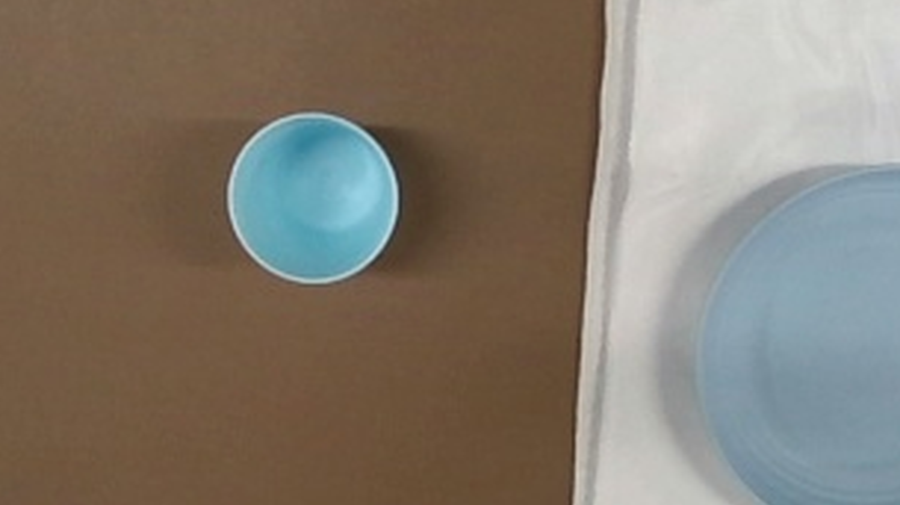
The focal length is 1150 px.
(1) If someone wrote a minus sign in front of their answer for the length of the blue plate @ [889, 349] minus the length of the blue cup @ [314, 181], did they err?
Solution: Yes.
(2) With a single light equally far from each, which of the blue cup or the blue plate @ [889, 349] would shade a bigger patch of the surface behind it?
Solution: The blue plate.
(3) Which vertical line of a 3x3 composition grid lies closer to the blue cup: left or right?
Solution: Left.
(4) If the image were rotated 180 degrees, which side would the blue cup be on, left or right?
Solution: Right.
